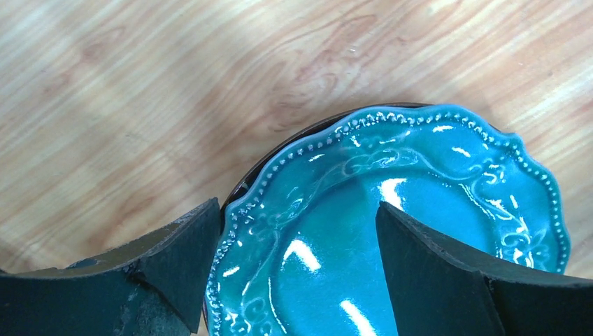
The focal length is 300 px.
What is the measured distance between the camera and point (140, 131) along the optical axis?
0.540 ft

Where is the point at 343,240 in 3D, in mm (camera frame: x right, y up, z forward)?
(23, -39, 171)

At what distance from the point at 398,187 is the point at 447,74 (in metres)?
0.072

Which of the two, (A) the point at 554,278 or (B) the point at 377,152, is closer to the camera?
(A) the point at 554,278

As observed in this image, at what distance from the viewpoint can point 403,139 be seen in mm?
150

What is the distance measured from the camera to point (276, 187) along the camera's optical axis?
0.479 feet

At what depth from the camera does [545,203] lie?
0.538 feet

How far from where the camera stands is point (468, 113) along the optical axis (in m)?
0.147

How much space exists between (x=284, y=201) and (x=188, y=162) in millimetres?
63

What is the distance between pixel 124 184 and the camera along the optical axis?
171 millimetres

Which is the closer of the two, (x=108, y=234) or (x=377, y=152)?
(x=377, y=152)

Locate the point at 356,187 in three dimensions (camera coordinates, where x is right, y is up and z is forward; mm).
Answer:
(30, -9, 163)

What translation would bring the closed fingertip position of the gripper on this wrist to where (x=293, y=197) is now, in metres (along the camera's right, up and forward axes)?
(-0.003, 0.004, 0.002)

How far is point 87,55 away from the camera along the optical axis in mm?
152

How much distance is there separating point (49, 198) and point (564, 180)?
1.054 feet

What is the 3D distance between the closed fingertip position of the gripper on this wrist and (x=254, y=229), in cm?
2.5

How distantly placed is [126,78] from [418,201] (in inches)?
6.73

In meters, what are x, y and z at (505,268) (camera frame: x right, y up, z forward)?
(0.050, -0.024, 0.073)

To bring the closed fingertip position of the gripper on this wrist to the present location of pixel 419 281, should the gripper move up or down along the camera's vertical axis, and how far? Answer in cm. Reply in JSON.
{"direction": "down", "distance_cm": 1.8}

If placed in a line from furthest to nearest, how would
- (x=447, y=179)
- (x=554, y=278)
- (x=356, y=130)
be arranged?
(x=447, y=179)
(x=356, y=130)
(x=554, y=278)

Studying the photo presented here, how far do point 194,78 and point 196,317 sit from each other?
0.116 meters

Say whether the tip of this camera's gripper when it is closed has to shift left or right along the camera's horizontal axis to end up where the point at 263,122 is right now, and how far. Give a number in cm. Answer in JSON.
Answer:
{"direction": "left", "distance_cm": 2.0}

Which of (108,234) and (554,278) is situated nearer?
(554,278)

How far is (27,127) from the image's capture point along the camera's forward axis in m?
0.158

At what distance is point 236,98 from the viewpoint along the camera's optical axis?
0.165 meters

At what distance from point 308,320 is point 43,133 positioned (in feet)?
0.594

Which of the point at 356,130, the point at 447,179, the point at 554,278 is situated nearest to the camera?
the point at 554,278
